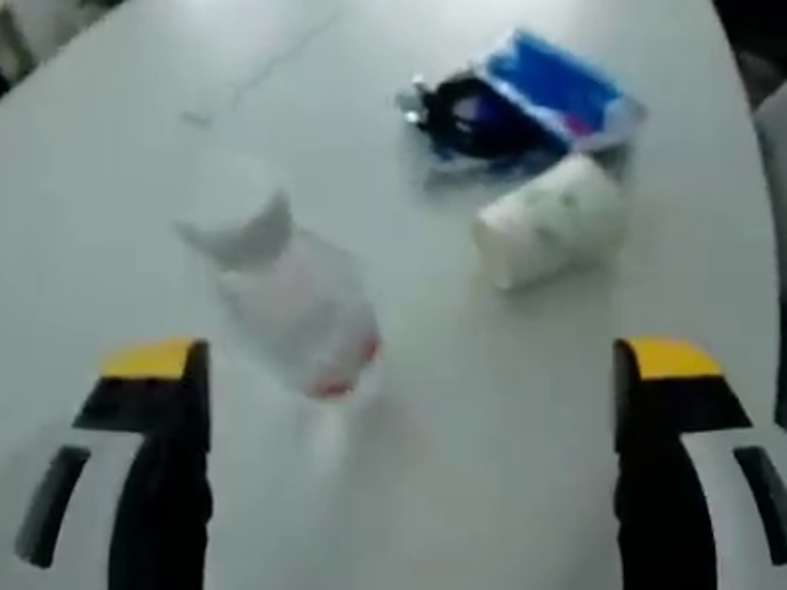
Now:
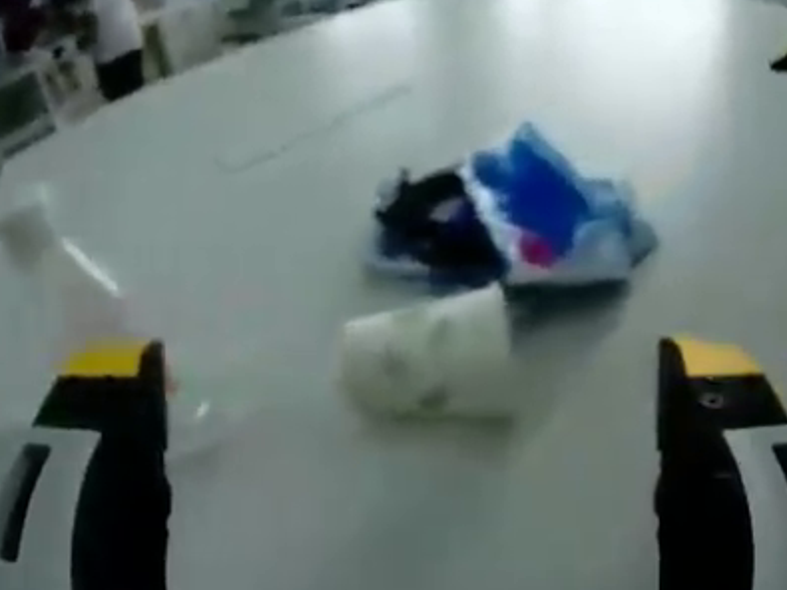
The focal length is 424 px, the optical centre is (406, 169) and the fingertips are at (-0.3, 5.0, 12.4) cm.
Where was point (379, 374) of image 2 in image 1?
[534, 245]
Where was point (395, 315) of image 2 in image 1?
[518, 198]
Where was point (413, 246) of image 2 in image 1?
[461, 144]
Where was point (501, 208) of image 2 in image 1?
[532, 98]
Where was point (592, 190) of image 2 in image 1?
[600, 73]
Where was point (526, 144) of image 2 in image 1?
[527, 44]
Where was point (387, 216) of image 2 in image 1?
[426, 125]
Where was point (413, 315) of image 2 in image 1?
[536, 193]
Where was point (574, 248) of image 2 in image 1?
[606, 120]
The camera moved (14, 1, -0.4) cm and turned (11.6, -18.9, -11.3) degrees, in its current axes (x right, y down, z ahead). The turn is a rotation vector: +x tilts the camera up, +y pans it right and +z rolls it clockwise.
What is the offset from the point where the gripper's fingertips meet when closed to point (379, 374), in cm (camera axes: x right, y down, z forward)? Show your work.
Same point in image 1: (534, 245)
Lens distortion: large, but it mostly cancels out here
Corrected for the turn = (534, 245) rotated by (-11.6, 18.9, 11.3) degrees = (694, 408)
Disparity in x = 694 - 379 = 315 px
Pixels from centre = 694 - 406 = 288 px
Depth = (focal length × move right - pixels from centre × move ahead) / disparity = (424 × 14 - 288 × (-0.4)) / 315 = (5936 - (-115.2)) / 315 = 6051.2 / 315 = 19.2 cm
Right of the camera ≈ -1.3 cm
Down from the camera ≈ 10.2 cm
Offset = (right, down, depth) - fingertips = (-1.3, 10.2, 19.2) - (-0.3, 5.0, 12.4) = (-1.0, 5.2, 6.8) cm
Is that point where the fingertips would close? no
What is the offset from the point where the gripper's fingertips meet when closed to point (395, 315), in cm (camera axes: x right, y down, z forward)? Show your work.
Same point in image 1: (518, 198)
Lens distortion: small
Corrected for the turn = (518, 198) rotated by (-11.6, 18.9, 11.3) degrees = (678, 341)
Disparity in x = 678 - 395 = 283 px
Pixels from centre = 678 - 406 = 272 px
Depth = (focal length × move right - pixels from centre × move ahead) / disparity = (424 × 14 - 272 × (-0.4)) / 283 = (5936 - (-108.8)) / 283 = 6044.8 / 283 = 21.4 cm
Right of the camera ≈ -0.6 cm
Down from the camera ≈ 7.7 cm
Offset = (right, down, depth) - fingertips = (-0.6, 7.7, 21.4) - (-0.3, 5.0, 12.4) = (-0.3, 2.7, 9.0) cm
Is that point where the fingertips would close? no
